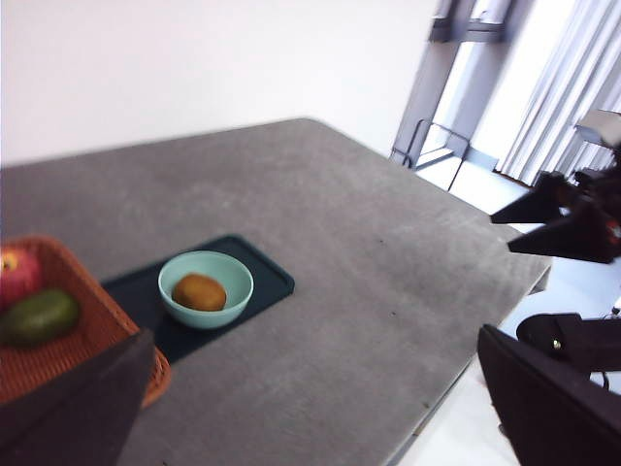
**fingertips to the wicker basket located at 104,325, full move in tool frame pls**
0.240 m to the left, 0.200 m down and 0.324 m forward.

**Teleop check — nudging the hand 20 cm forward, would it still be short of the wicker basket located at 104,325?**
Yes.

